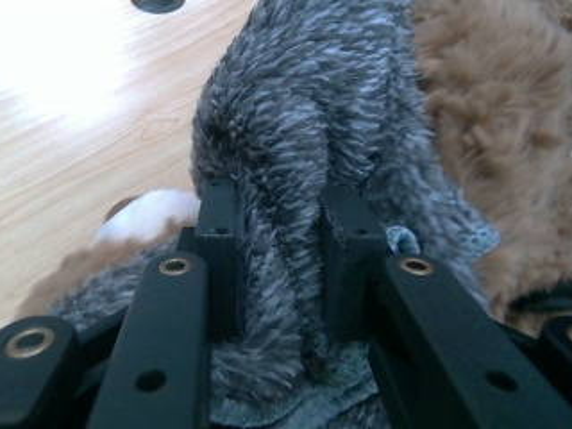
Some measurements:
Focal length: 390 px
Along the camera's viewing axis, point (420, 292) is 70 millimeters out.
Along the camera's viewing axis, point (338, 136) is 102 millimeters out.
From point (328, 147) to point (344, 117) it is 9 millimeters.
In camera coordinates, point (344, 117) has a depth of 100 millimeters.
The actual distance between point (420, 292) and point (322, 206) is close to 34 millimeters.
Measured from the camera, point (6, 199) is 224 millimeters away.
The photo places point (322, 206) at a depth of 96 millimeters.
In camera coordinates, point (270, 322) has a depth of 91 millimeters.
